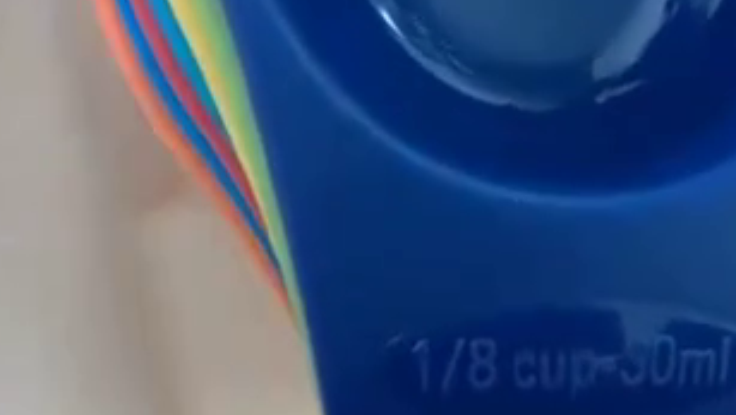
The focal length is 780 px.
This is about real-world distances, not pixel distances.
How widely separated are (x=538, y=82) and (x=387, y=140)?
0.017 metres

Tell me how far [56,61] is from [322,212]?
0.086 m

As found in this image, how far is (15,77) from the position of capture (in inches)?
5.03

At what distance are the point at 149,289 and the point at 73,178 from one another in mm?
21

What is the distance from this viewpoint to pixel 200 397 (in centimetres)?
13.2

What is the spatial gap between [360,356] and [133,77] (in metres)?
0.073

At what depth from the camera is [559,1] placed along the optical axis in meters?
0.064

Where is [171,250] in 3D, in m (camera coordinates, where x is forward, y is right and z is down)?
(0.130, -0.031, 0.007)

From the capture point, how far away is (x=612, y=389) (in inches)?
2.30

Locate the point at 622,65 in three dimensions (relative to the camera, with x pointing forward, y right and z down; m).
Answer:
(0.064, 0.021, -0.012)

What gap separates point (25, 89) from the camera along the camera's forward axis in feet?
0.419

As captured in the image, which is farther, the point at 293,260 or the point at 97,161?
the point at 97,161

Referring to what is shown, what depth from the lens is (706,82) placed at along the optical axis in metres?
0.060

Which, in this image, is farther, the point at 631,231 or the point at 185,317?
the point at 185,317

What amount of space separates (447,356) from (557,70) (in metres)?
0.025

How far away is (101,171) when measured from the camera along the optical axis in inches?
5.08

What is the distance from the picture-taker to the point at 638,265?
0.056 m

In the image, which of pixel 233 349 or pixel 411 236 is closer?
pixel 411 236

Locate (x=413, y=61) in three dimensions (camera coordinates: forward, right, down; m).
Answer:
(0.064, 0.004, -0.011)

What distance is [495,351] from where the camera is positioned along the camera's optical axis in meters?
0.059
